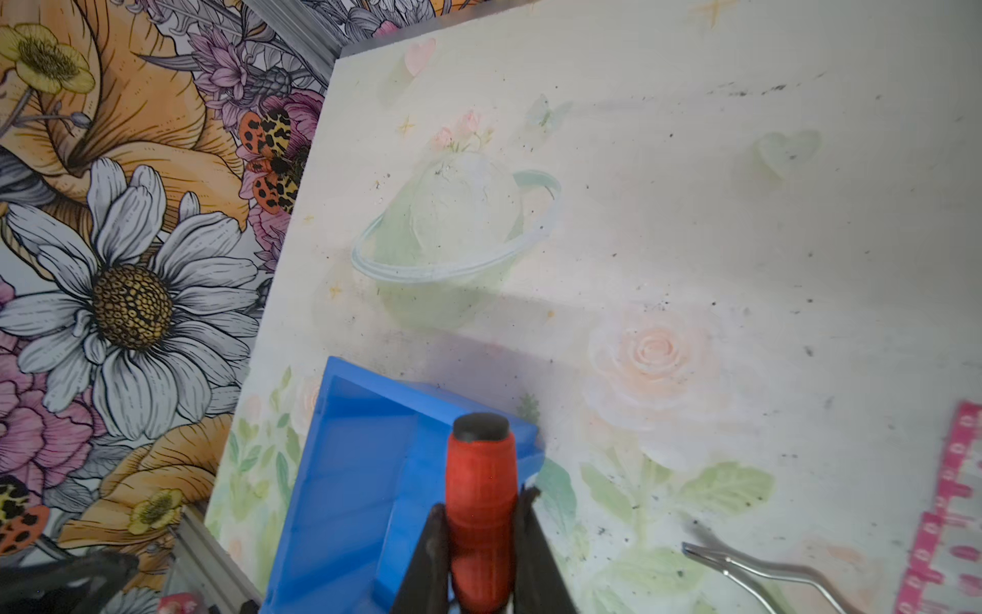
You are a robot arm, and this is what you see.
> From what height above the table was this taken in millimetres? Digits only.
288
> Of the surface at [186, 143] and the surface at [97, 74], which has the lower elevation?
surface at [186, 143]
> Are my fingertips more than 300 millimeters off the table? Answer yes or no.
no
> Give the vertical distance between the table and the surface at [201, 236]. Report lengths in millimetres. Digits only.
77
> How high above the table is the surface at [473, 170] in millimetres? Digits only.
0
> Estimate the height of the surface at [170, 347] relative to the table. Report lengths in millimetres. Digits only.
75
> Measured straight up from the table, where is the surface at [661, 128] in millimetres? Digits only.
0
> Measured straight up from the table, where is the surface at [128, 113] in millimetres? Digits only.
177
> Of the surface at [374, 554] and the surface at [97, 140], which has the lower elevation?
surface at [374, 554]
